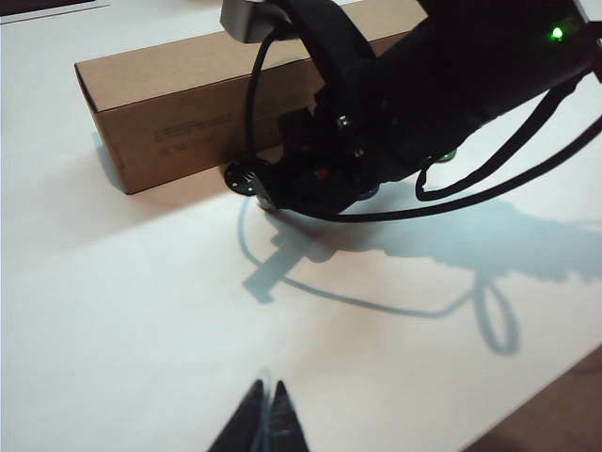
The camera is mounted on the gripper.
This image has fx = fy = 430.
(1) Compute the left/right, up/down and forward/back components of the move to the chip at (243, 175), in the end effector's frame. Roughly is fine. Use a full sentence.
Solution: The gripper should go 4 cm to the left, 4 cm down and 23 cm forward.
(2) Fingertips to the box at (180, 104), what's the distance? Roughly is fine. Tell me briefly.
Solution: Something like 23 cm.
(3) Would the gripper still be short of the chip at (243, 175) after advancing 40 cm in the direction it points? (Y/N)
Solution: N.
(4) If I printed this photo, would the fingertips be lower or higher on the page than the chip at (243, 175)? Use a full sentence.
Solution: In the photo, the fingertips appear lower than the chip at (243, 175).
